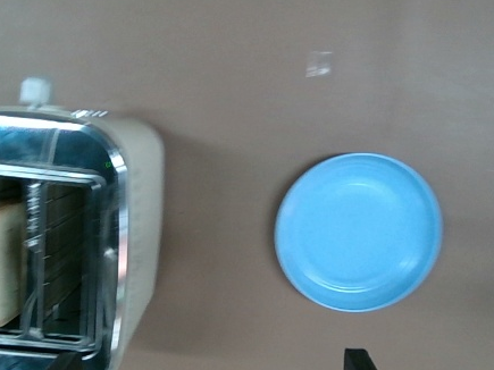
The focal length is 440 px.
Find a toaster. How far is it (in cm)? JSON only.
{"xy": [83, 167], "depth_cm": 35.1}
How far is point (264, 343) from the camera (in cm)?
57.8
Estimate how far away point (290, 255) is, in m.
0.544
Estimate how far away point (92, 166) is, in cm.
35.2
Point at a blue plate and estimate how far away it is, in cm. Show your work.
Position in the image: (358, 223)
Opposite edges: (275, 232), (441, 232)
Size in the image = 441 − 275 = 166 px
Actual size ≈ 20.3 cm
Depth = focal length × actual size / size in the image = 440 × 20.3 / 166 = 53.8 cm
